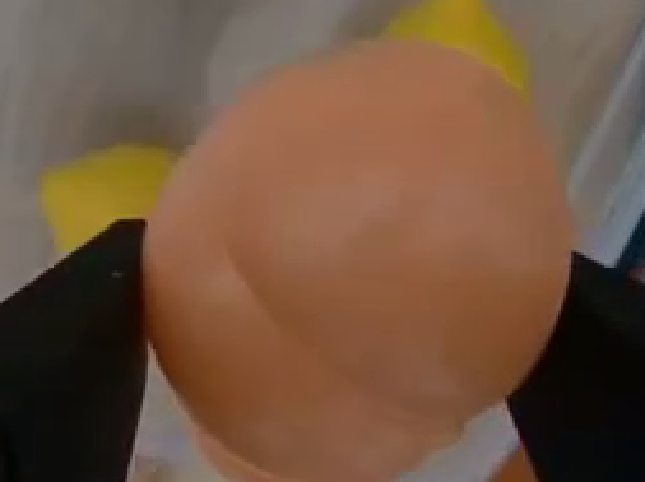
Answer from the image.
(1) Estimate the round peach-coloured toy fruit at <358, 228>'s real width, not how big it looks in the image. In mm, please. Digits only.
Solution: 46
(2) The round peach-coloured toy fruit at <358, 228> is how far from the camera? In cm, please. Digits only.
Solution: 8.1
